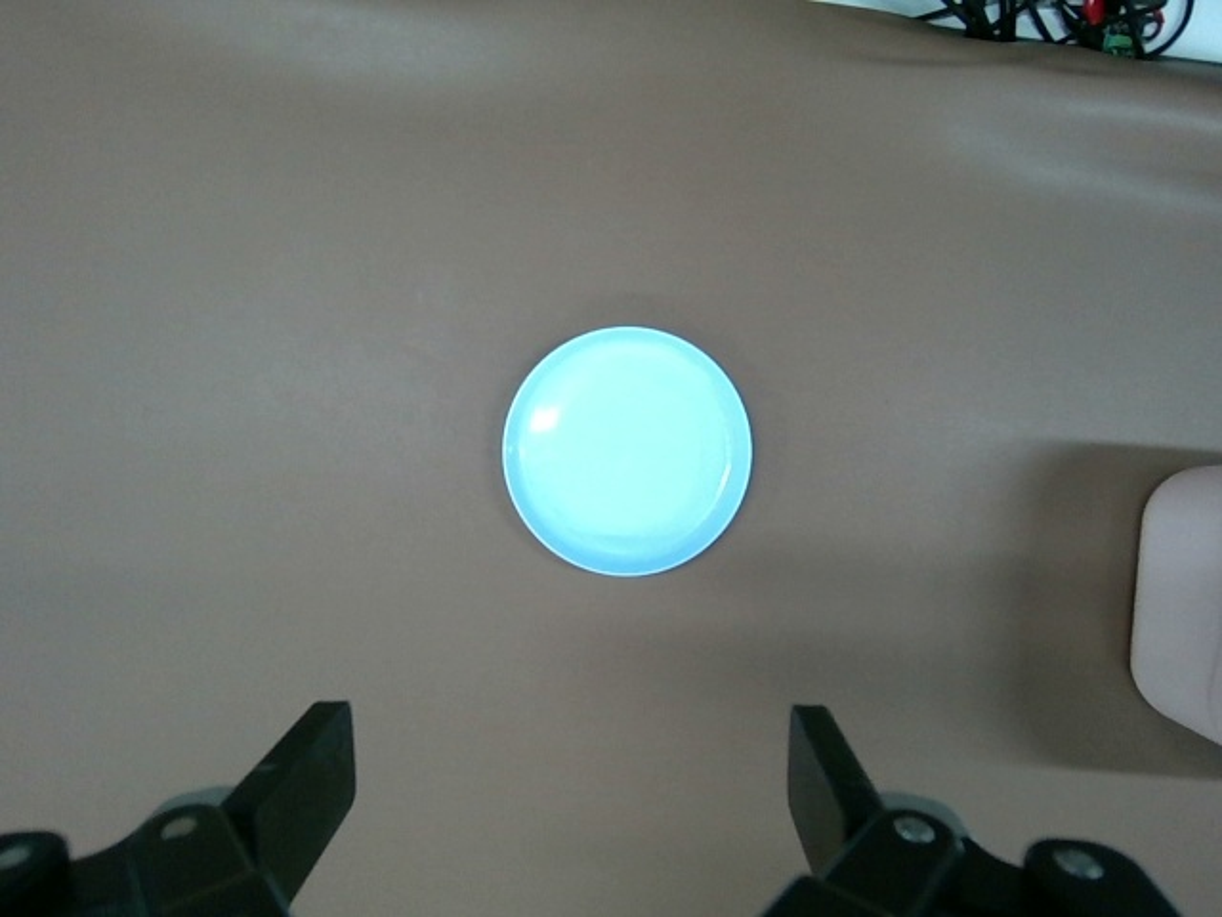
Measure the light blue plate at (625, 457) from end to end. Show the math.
Actual span ~ 18.6 cm
Opposite edges: (627, 327), (627, 575)
Span in the image = 575 - 327 = 248 px
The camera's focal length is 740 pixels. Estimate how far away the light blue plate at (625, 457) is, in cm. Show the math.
Distance = focal length * actual span / span in the image = 740 * 18.6 / 248 = 55.5 cm
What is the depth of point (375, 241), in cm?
56.4
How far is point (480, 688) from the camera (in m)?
0.566
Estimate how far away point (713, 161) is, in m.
0.572
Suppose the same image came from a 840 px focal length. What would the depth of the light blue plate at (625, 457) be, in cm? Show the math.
Distance = focal length * actual span / span in the image = 840 * 18.6 / 248 = 63.0 cm
